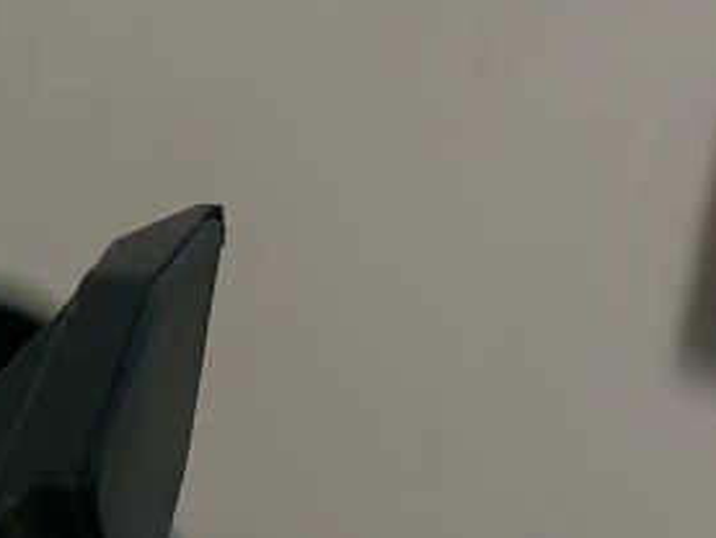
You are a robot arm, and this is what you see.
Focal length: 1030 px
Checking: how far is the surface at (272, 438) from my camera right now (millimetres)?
309 millimetres.
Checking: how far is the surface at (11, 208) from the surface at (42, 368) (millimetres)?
301 millimetres
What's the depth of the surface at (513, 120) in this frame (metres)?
Its depth is about 0.361 metres.
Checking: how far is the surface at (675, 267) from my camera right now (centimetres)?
It's 31.9 centimetres away.
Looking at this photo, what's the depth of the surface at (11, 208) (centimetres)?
Estimated at 37.0 centimetres.
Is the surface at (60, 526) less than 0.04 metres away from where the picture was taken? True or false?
False
